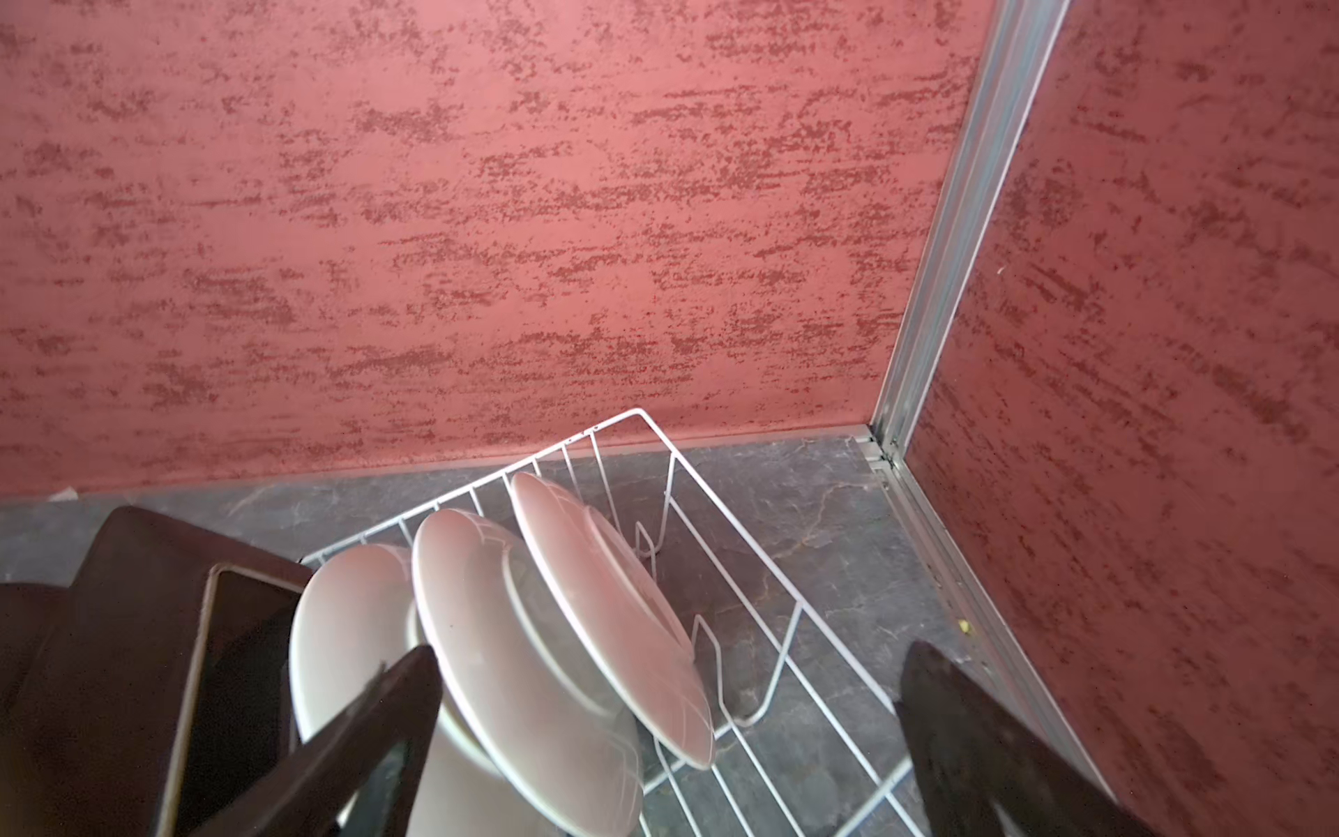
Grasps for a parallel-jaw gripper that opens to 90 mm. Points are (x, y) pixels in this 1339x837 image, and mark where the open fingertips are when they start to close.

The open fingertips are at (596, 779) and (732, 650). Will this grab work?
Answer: No

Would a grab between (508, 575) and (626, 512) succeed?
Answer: Yes

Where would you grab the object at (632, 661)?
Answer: [[507, 580], [640, 500]]

